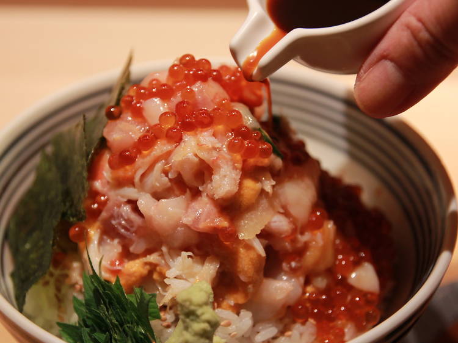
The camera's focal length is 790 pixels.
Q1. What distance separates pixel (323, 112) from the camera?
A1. 32.8 cm

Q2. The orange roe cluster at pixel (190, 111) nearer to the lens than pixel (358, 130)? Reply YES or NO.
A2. YES

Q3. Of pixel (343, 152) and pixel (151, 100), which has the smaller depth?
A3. Pixel (151, 100)

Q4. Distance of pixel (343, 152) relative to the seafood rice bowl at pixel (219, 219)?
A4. 10.0 cm

